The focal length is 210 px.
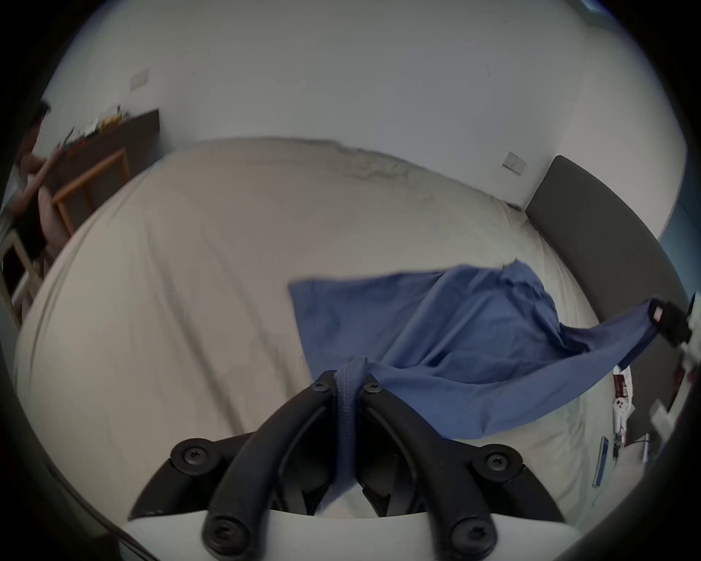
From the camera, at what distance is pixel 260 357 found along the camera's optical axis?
0.665 feet

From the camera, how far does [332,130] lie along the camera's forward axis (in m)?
0.781

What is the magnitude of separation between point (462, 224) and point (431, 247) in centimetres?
22.4

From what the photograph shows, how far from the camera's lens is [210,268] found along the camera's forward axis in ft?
0.858

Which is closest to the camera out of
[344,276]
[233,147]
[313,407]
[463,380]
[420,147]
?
[313,407]

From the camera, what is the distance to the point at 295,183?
485 millimetres

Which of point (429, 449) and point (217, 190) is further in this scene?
point (217, 190)

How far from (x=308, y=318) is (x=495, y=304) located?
33.1 centimetres

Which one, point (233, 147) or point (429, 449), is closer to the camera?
point (429, 449)

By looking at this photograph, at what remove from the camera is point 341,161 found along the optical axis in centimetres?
66.7

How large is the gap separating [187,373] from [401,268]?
344mm

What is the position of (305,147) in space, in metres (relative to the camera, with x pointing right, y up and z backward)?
(-0.185, 0.546, -0.723)

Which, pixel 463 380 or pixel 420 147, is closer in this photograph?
pixel 463 380

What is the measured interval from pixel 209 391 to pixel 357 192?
0.522 m

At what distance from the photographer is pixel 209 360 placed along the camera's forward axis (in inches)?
7.17

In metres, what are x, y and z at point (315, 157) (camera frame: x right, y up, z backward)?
(-0.126, 0.443, -0.654)

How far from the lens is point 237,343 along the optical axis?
20.5 cm

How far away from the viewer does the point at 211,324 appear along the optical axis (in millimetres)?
211

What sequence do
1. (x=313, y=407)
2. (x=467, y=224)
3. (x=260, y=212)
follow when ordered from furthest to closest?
1. (x=467, y=224)
2. (x=260, y=212)
3. (x=313, y=407)

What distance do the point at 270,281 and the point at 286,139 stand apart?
836 millimetres

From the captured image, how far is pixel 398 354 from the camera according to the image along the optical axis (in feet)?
0.749

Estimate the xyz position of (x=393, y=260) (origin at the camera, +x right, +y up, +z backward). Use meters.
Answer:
(0.075, 0.037, -0.360)

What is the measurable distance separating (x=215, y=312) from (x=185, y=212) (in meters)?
0.283
